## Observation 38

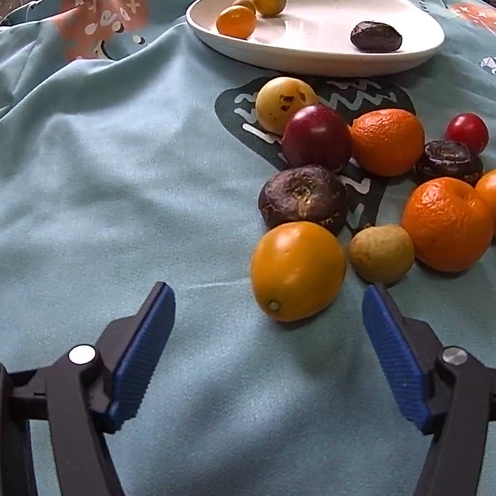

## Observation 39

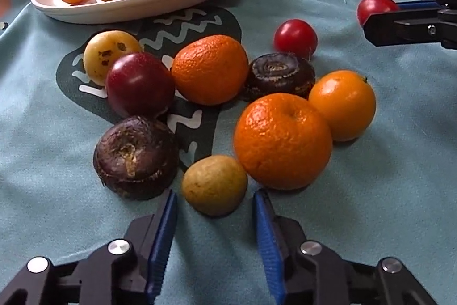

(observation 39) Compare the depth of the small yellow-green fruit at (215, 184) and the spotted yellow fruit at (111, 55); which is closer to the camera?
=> The small yellow-green fruit is the nearer one.
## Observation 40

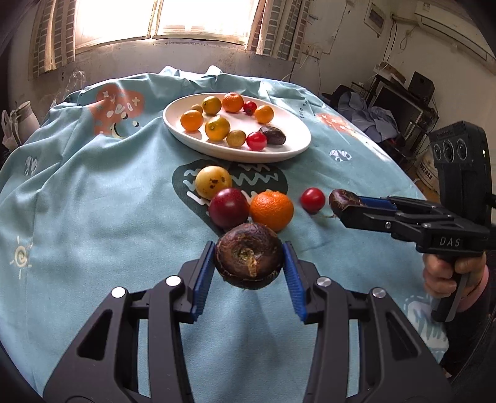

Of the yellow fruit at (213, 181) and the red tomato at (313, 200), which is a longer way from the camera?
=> Looks like the red tomato.
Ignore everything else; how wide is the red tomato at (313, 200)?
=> Approximately 3 centimeters.
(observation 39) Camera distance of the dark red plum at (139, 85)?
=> Roughly 14 centimeters from the viewpoint.
